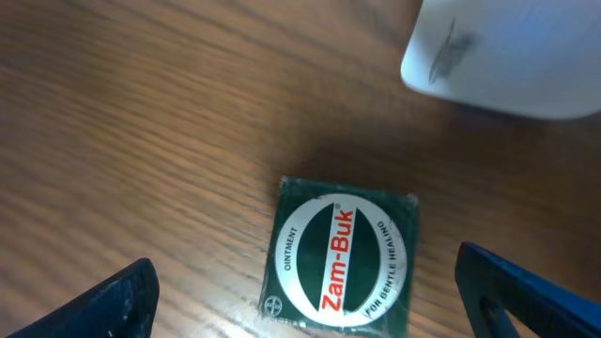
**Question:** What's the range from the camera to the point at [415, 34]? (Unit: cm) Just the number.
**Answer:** 12.5

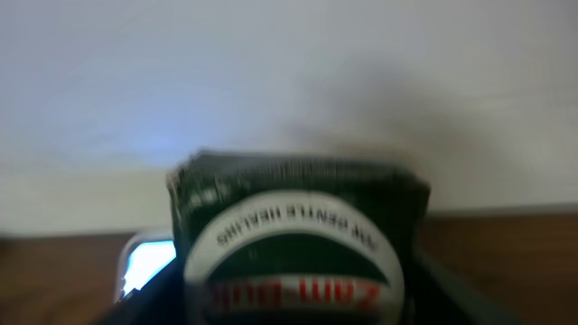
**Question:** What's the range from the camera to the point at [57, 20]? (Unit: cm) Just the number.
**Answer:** 15.9

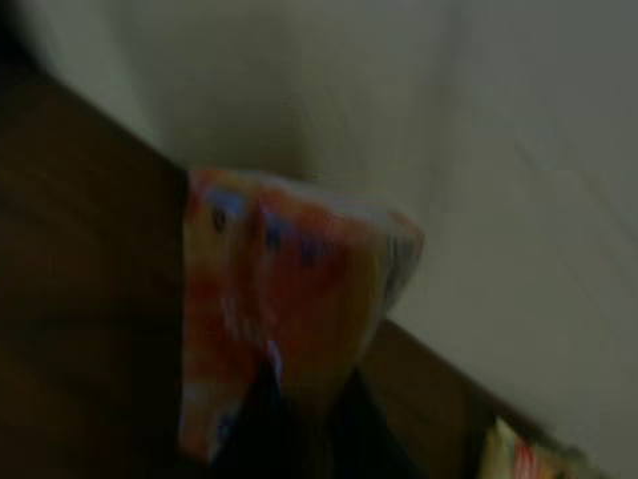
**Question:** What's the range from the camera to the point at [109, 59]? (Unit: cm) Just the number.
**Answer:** 18.6

